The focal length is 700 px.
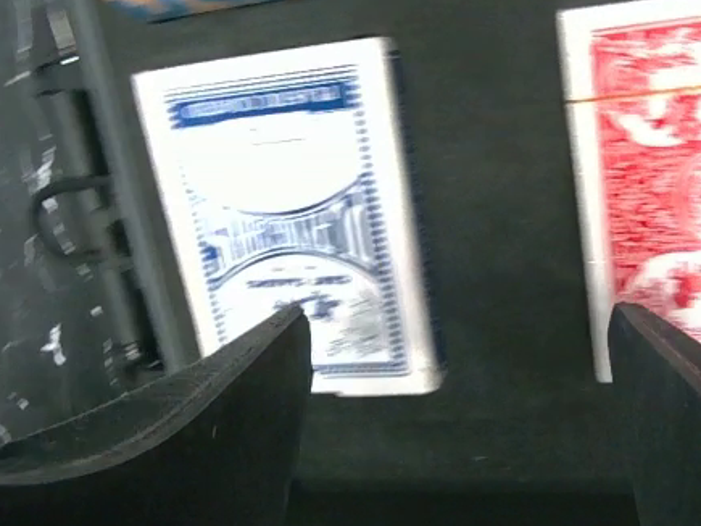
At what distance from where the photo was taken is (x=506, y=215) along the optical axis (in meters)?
0.17

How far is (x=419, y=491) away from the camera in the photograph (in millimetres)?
230

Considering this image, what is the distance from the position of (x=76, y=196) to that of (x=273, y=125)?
0.334 feet

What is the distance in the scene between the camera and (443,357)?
0.607 feet

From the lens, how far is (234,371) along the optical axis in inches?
4.21

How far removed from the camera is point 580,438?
20.7 centimetres

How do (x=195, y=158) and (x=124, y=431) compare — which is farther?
(x=195, y=158)

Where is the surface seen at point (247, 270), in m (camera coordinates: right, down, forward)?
(-0.026, 0.002, 0.192)

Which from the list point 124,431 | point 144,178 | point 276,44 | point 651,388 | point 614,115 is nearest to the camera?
point 124,431

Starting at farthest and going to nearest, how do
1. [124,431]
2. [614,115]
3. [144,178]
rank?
[144,178], [614,115], [124,431]

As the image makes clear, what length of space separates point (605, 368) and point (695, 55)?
78 mm

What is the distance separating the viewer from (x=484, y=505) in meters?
0.23

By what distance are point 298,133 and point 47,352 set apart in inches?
7.31

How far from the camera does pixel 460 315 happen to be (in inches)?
7.07

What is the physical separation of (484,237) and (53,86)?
0.15 m

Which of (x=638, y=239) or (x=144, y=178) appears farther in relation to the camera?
(x=144, y=178)

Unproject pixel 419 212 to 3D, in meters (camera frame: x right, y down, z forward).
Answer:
(0.018, -0.013, 0.173)

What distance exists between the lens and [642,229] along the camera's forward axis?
0.502 ft

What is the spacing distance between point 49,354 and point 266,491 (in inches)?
8.52

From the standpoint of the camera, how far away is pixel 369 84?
165mm

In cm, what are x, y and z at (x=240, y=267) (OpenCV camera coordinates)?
(-2.8, 0.1, 19.2)

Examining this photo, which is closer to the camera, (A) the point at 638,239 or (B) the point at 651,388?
(B) the point at 651,388
